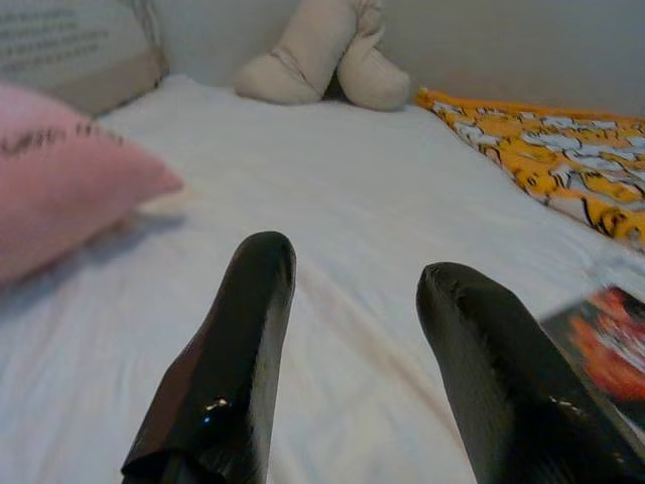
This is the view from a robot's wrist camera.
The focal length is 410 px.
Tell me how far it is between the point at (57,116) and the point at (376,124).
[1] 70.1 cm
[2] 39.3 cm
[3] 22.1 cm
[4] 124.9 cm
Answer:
1
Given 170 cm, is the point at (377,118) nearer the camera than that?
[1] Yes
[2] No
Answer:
1
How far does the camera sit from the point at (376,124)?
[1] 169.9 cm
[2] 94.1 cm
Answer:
2
